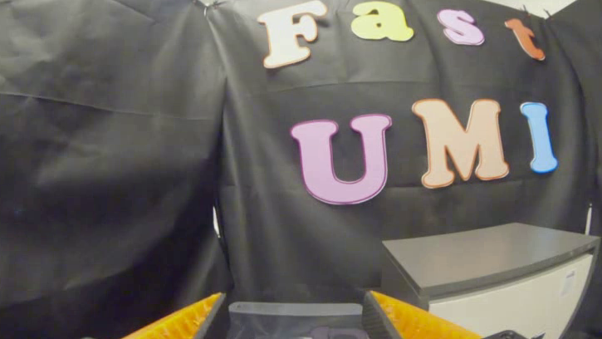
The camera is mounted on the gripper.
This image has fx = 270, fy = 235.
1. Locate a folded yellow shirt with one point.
I don't see any folded yellow shirt in this image.
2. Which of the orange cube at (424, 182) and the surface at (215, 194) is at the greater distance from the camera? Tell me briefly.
I don't see any orange cube in this image.
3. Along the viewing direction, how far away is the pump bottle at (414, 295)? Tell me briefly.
The camera can't see the pump bottle from here.
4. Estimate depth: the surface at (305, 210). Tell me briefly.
About 82.4 cm.
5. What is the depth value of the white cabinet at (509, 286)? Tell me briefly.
It's about 24.2 cm away.
